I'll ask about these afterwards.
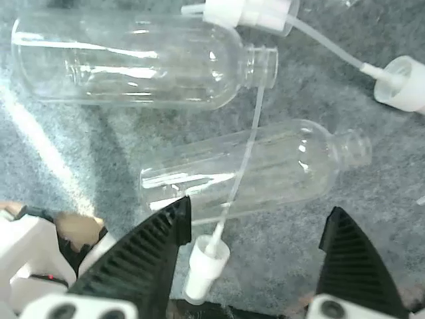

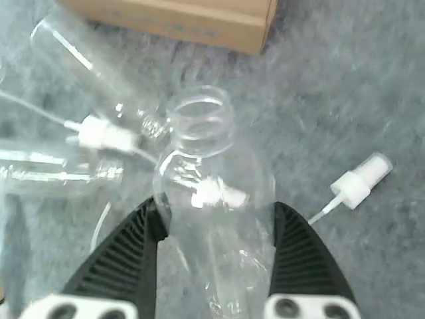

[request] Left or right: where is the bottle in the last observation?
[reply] left
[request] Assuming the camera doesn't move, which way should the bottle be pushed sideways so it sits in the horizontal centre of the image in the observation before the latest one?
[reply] right
